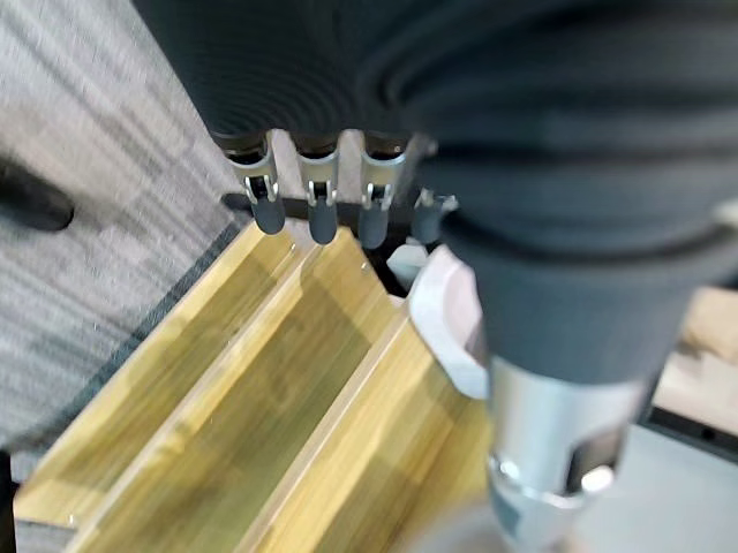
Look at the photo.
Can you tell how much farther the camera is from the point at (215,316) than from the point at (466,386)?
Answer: 19.0 cm
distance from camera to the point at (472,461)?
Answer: 37.5 cm
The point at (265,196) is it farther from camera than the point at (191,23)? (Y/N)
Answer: Y
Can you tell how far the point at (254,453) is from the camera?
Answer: 44.8 cm
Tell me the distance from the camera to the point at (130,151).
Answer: 52.2 cm
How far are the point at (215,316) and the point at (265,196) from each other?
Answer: 45.4 cm
